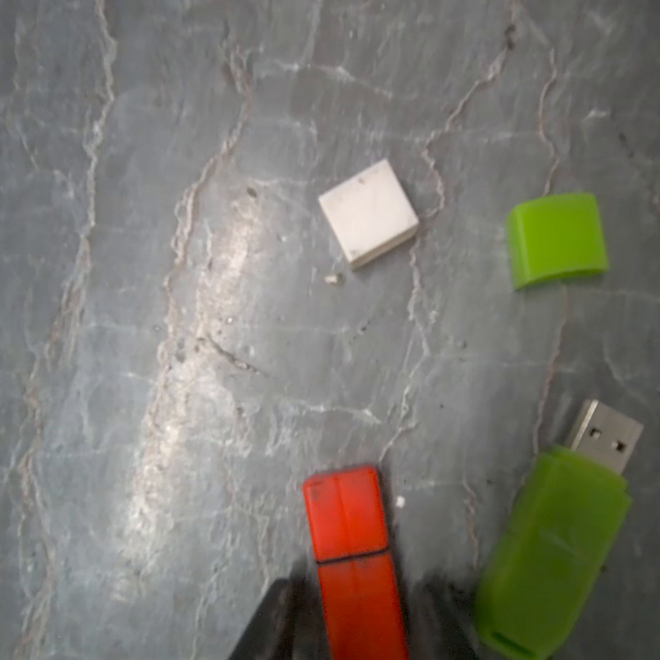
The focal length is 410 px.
Which side of the red usb drive, left or right in the camera view, faces away from the green cap located at 556,227? left
Is the red usb drive's center x pixel coordinate less than the green cap located at 556,227's? yes
